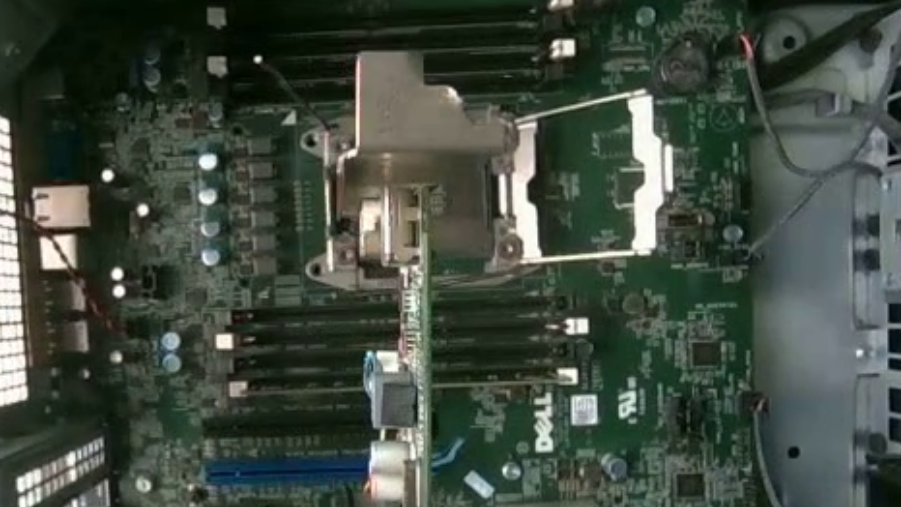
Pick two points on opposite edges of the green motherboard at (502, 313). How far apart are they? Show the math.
Physical size ≈ 27.3 cm
Edge pixels: (120, 326), (748, 306)
Size in the image = √((748 − 120)² + (326 − 306)²) = 628 px
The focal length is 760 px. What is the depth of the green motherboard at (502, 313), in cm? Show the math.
Distance = focal length × physical size / size in the image = 760 × 27.3 / 628 = 33.0 cm
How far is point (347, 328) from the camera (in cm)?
33.4
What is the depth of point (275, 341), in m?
0.335
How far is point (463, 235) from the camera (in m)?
0.330
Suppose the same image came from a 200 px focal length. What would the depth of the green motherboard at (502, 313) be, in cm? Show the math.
Distance = focal length × physical size / size in the image = 200 × 27.3 / 628 = 8.7 cm
